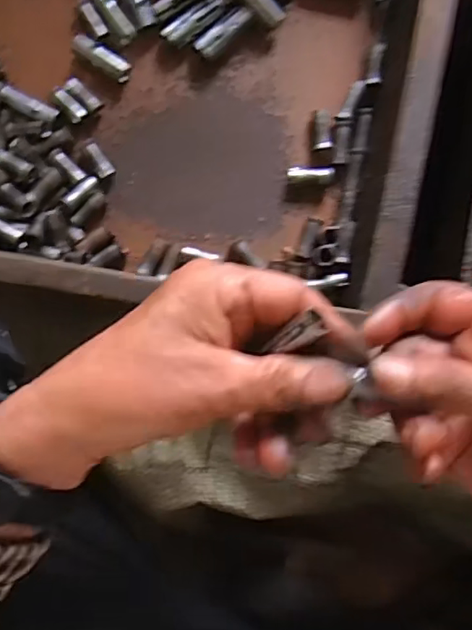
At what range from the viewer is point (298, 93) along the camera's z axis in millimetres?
366

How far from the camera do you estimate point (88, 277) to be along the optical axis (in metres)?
0.305

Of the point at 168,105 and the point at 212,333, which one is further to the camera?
the point at 168,105

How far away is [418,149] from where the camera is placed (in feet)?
1.050

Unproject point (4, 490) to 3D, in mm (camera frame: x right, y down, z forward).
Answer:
(-94, 71, 224)

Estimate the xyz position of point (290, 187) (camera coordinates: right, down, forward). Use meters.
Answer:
(0.032, -0.077, 0.365)

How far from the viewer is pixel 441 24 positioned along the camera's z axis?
32.0cm

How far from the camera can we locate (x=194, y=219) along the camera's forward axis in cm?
37.0

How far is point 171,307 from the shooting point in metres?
0.226

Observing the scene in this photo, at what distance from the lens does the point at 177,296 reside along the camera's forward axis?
22.9cm

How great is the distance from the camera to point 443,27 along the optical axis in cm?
32.0

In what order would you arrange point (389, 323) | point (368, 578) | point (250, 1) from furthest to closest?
point (368, 578), point (250, 1), point (389, 323)

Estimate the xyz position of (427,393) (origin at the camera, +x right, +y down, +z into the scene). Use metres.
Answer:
(0.075, 0.031, 0.236)

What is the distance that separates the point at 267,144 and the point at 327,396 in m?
0.197

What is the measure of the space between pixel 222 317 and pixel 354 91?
0.203 meters

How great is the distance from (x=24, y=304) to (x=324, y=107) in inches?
8.78

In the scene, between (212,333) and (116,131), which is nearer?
(212,333)

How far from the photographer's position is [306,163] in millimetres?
367

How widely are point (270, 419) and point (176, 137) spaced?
20.1cm

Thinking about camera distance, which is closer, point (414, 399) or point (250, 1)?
point (414, 399)

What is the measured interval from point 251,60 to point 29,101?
13.8 cm

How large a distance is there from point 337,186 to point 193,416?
0.202 metres

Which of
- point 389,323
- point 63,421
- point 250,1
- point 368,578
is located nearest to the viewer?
point 63,421
